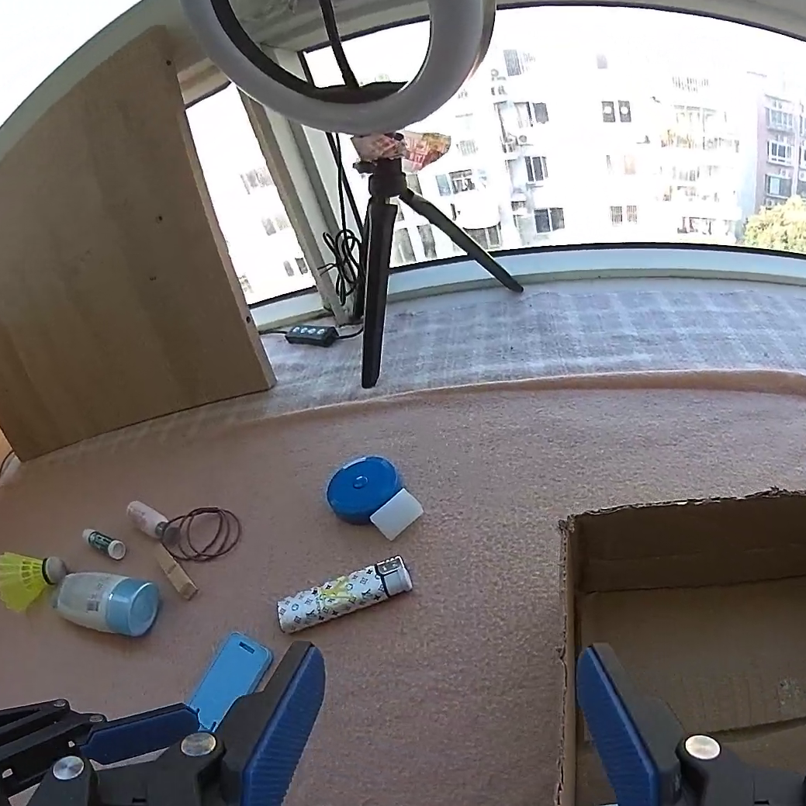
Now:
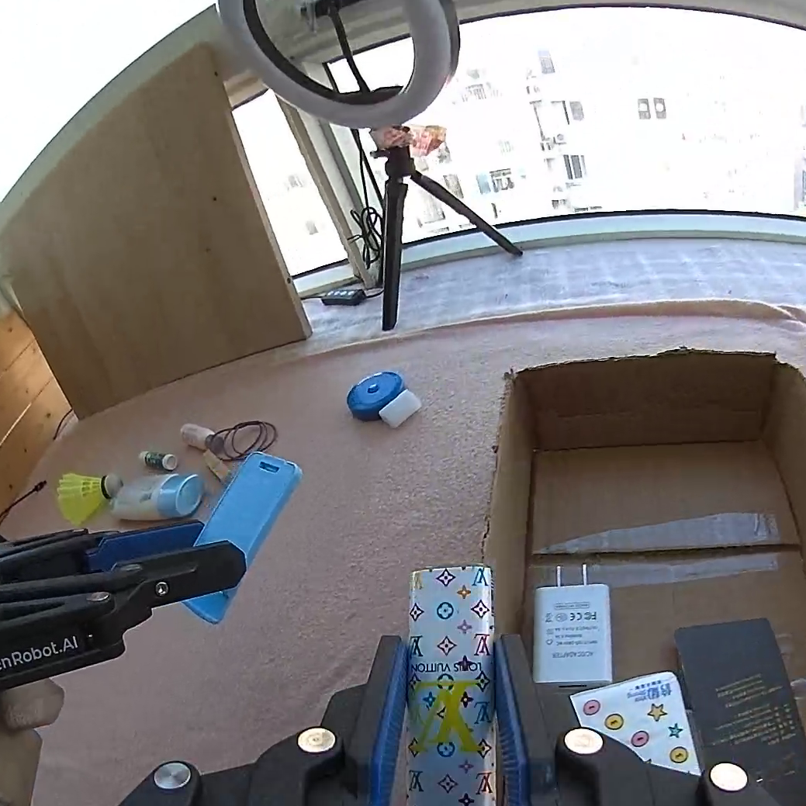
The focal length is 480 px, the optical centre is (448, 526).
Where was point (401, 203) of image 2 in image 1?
[388, 231]
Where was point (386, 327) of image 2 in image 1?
[366, 384]
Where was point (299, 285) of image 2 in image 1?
[258, 317]
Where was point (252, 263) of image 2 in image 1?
[205, 296]
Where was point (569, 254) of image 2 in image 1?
[577, 294]
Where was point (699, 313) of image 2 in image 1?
[740, 387]
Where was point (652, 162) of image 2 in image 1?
[673, 190]
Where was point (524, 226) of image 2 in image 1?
[521, 256]
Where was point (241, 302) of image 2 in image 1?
[193, 345]
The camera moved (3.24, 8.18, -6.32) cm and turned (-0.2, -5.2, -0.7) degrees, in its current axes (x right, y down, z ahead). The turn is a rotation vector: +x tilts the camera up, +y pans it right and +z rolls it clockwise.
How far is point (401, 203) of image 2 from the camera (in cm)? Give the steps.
Same point in image 1: (388, 231)
Lens distortion: too large to triangulate
Depth by eye ≈ 40.2 cm
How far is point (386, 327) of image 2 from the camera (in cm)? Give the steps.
Same point in image 1: (366, 384)
Lens distortion: too large to triangulate
Depth by eye ≈ 46.7 cm
